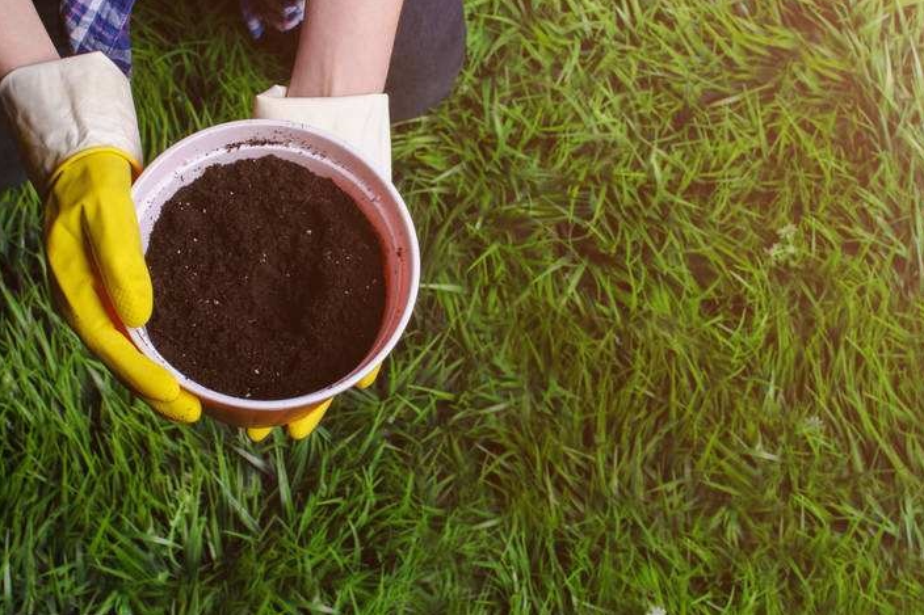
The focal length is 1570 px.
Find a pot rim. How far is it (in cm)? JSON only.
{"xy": [369, 178], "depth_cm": 103.7}
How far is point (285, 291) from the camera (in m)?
1.028
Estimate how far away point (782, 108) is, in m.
1.396
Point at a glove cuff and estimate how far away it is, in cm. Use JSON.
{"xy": [68, 112], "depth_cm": 103.4}
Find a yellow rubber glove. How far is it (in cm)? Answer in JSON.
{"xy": [93, 209], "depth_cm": 97.6}
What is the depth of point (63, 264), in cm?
100.2
